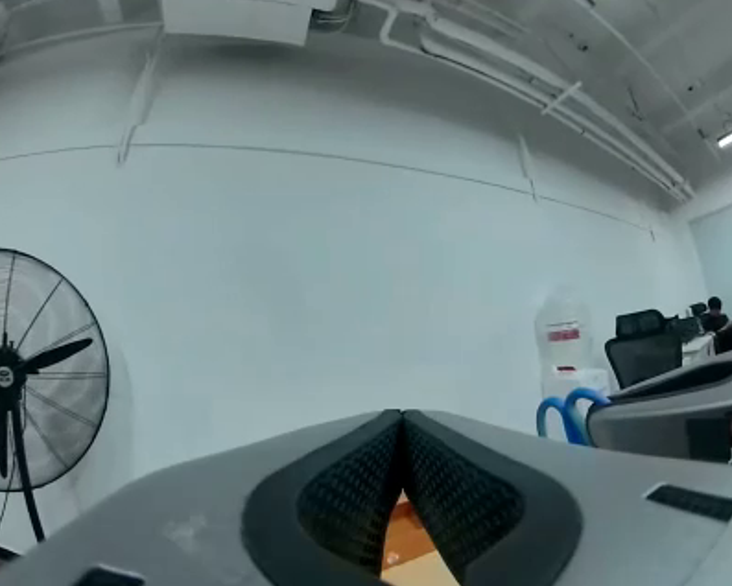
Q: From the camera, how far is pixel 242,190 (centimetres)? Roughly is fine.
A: 118 cm
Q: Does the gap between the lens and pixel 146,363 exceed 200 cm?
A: No
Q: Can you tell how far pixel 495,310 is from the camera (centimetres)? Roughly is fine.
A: 143 cm
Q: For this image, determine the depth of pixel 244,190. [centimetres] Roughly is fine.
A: 118 cm
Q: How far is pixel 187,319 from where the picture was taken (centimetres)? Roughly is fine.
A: 101 cm
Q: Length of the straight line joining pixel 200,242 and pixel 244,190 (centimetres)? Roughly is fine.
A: 31 cm
